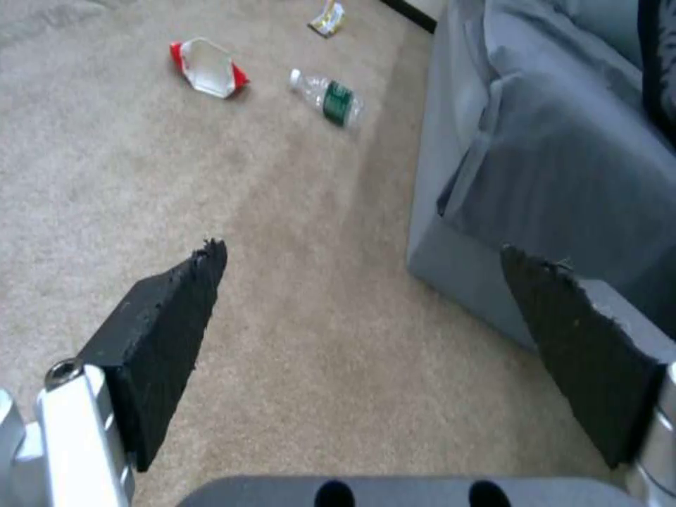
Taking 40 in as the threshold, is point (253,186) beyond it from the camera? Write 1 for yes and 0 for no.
0
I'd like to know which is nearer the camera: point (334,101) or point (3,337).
Point (3,337)
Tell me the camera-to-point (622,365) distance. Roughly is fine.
About 3 in
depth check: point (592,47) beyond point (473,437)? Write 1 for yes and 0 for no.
1
